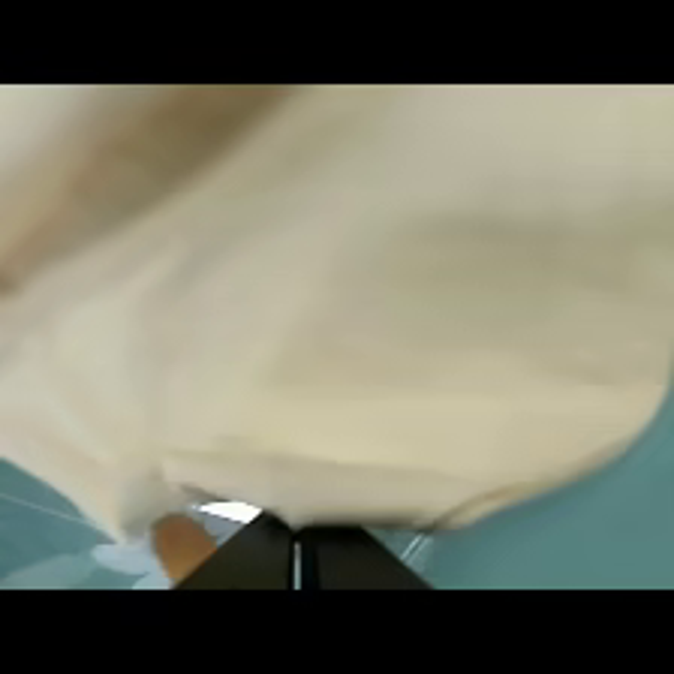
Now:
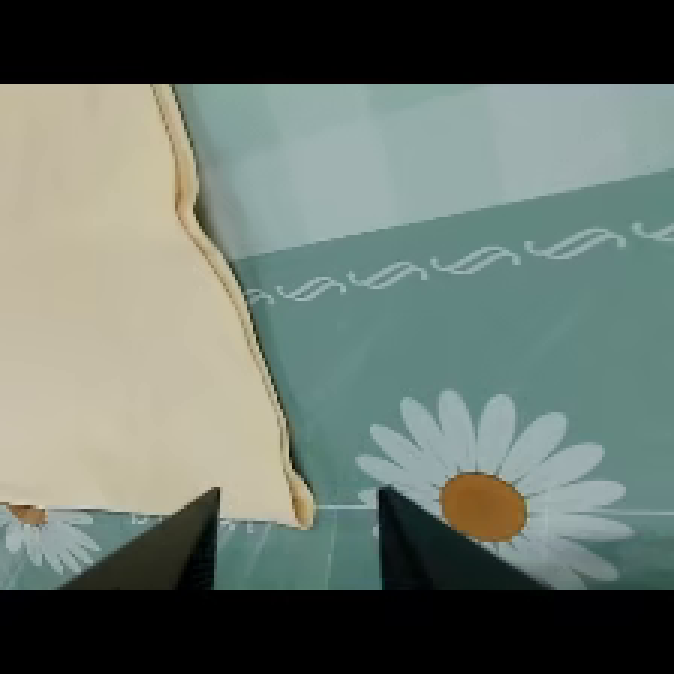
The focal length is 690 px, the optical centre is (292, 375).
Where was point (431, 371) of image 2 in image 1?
out of view
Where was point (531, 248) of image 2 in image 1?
out of view
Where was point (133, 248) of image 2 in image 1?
out of view
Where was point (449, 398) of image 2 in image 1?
out of view
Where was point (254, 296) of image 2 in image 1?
out of view
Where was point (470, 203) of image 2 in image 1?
out of view
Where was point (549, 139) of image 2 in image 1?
out of view
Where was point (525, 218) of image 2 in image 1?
out of view
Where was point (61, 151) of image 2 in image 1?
out of view
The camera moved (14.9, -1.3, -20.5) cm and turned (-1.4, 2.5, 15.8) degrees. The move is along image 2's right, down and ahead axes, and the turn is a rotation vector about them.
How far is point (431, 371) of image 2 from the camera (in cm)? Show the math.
Match in image 1: out of view, so can't triangulate
Estimated depth ≈ 29.0 cm
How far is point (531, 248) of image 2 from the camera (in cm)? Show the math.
Match in image 1: out of view, so can't triangulate
Estimated depth ≈ 24.9 cm
